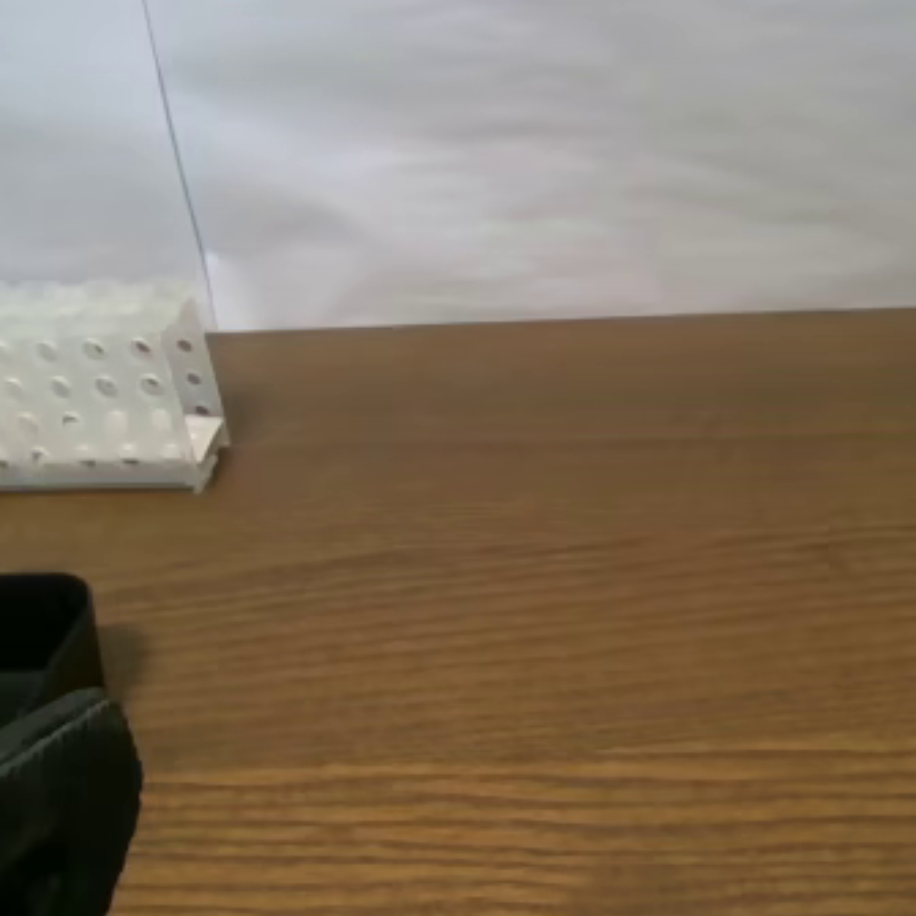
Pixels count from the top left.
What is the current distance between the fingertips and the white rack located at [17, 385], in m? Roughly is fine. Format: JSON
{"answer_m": 0.43}
